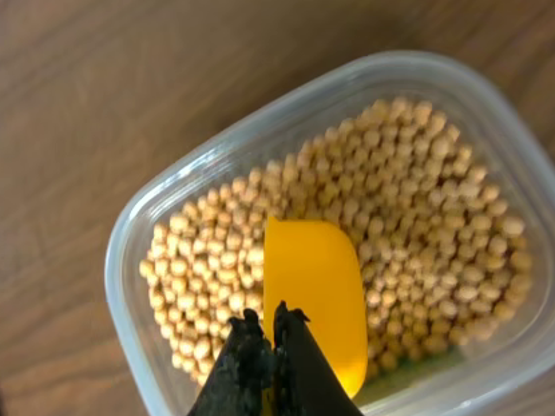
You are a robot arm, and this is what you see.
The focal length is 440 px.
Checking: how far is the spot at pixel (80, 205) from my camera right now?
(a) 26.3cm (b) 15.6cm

a

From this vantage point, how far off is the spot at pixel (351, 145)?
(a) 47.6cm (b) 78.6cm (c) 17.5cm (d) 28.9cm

c

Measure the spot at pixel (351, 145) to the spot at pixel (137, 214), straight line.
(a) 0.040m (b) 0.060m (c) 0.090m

c

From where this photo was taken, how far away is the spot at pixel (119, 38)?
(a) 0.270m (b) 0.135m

a

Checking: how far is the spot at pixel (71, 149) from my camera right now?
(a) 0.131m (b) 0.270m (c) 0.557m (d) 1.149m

b

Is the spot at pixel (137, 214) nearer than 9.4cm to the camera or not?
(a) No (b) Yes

a

